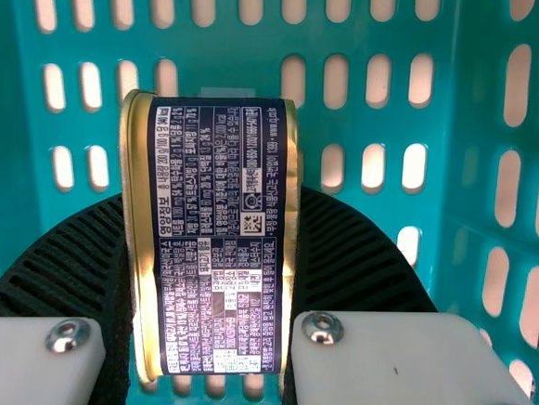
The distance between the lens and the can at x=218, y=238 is 10 cm.
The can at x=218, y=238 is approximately 5 cm in width.
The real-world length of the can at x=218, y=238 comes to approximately 9 cm.
